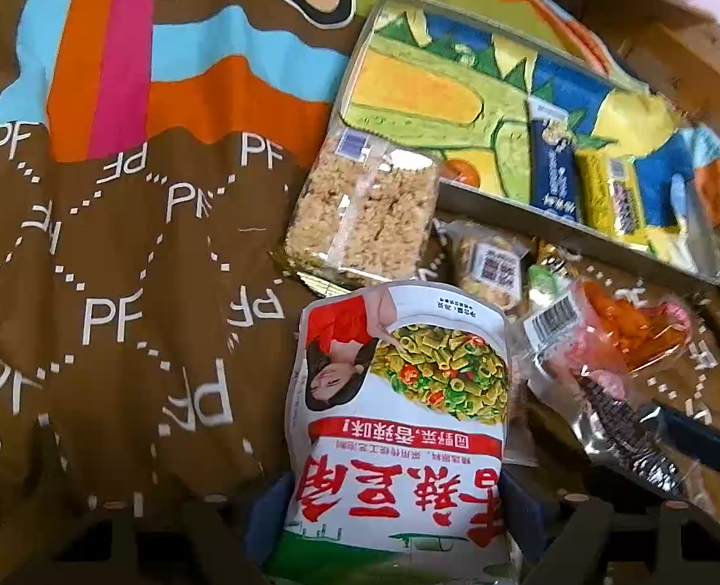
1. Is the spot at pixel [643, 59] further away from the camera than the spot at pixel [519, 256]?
Yes.
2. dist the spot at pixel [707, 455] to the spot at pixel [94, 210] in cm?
33.4cm.
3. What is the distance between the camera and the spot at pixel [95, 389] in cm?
16.8cm.
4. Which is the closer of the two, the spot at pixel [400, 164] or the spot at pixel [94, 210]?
The spot at pixel [94, 210].
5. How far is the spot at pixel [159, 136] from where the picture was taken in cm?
27.4cm.
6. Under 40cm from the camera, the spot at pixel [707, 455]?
Yes.
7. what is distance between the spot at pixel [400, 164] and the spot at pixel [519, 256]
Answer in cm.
8.9cm.
